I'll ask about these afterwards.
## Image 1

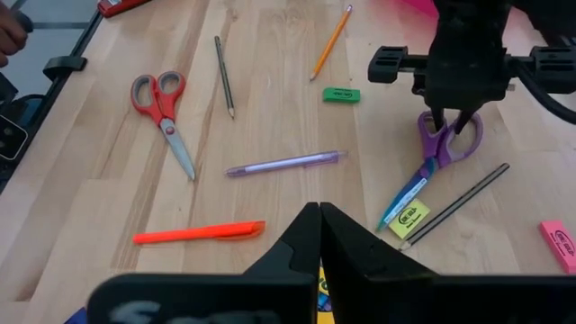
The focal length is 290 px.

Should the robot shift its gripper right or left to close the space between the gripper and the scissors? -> left
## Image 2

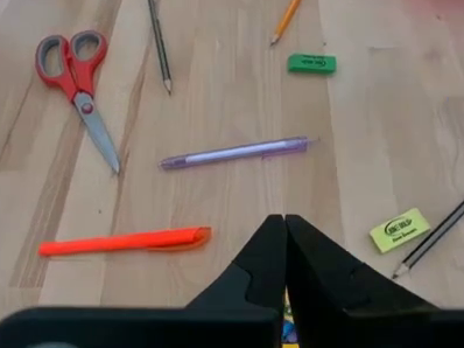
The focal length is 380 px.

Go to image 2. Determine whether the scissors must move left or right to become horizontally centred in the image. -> right
